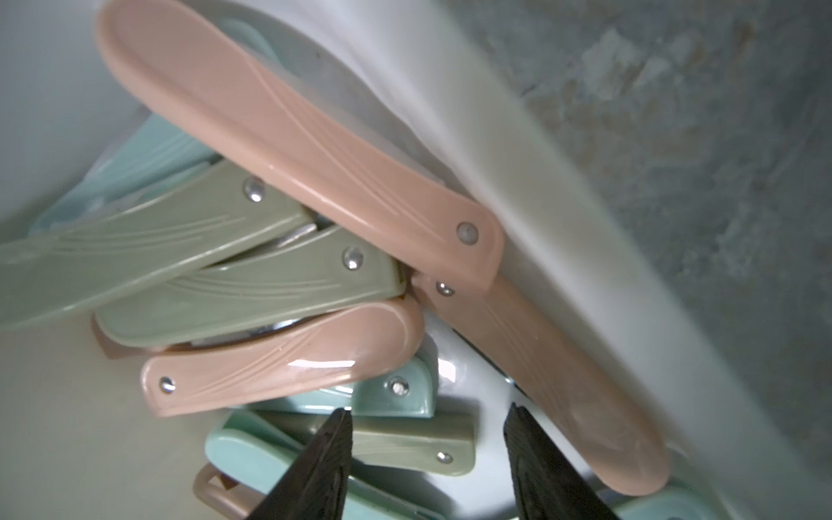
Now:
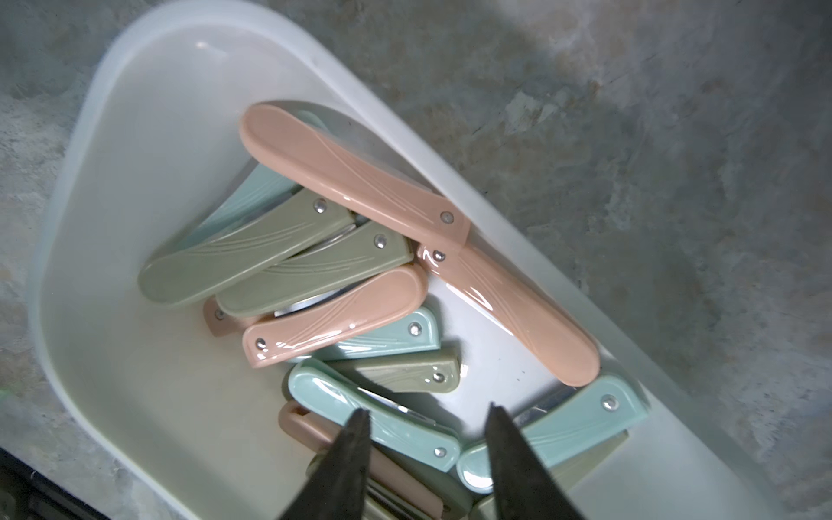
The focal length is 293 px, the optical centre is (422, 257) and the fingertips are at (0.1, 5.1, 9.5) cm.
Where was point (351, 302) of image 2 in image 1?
[303, 344]
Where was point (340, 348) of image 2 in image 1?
[288, 400]
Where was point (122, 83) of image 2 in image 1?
out of view
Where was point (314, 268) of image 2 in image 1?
[245, 289]
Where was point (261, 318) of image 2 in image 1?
[170, 347]
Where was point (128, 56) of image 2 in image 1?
out of view
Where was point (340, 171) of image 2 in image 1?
[288, 136]
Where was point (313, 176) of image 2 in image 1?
[239, 139]
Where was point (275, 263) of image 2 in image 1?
[181, 275]
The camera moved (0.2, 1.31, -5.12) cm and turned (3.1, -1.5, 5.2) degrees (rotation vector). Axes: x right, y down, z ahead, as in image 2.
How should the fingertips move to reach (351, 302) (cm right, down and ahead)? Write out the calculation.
Match in image 1: (303, 344)
Lens distortion: small
With the camera's turn undone = (303, 344) rotated by (-3.1, 1.5, -5.2) degrees = (319, 371)
Parallax in y = 371 − 302 = 69 px
Pixels from centre = 371 − 257 = 114 px
Depth = (focal length × move down − pixels from centre × move ahead) ÷ parallax = (293 × 1.31 − 114 × (-5.12)) ÷ 69 = (383.83 − (-583.68)) ÷ 69 = 967.51 ÷ 69 = 14.0 cm
Right of the camera ≈ -3.4 cm
Down from the camera ≈ 2.0 cm
Offset = (right, down, depth) − fingertips = (-3.4, 2.0, 14.0) − (0.1, 5.1, 9.5) = (-3.5, -3.1, 4.5) cm
Is that point where the fingertips would close? no
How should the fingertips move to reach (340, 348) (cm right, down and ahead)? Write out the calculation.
Match in image 1: (288, 400)
Lens distortion: small
With the camera's turn undone = (288, 400) rotated by (-3.1, 1.5, -5.2) degrees = (308, 430)
Parallax in y = 430 − 348 = 82 px
Pixels from centre = 430 − 257 = 173 px
Depth = (focal length × move down − pixels from centre × move ahead) ÷ parallax = (293 × 1.31 − 173 × (-5.12)) ÷ 82 = (383.83 − (-885.76)) ÷ 82 = 1269.59 ÷ 82 = 15.5 cm
Right of the camera ≈ -4.3 cm
Down from the camera ≈ 4.5 cm
Offset = (right, down, depth) − fingertips = (-4.3, 4.5, 15.5) − (0.1, 5.1, 9.5) = (-4.4, -0.6, 6.0) cm
Is that point where the fingertips would close? no
